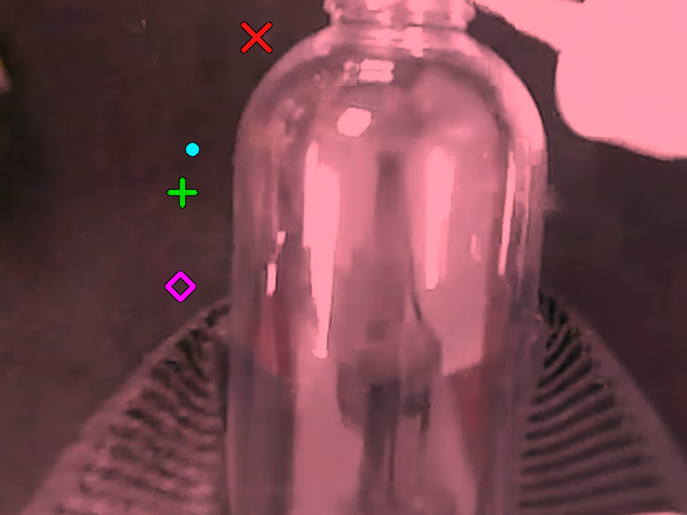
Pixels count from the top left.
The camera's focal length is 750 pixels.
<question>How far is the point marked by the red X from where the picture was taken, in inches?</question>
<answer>5.5 inches</answer>
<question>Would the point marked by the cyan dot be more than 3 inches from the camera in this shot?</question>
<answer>yes</answer>
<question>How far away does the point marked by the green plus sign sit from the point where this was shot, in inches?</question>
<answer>5.9 inches</answer>
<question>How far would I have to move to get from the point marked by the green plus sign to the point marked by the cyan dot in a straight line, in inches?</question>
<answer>0.3 inches</answer>
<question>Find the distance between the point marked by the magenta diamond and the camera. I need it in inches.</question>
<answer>6.0 inches</answer>
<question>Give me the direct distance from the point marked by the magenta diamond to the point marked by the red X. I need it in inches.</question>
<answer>2.0 inches</answer>
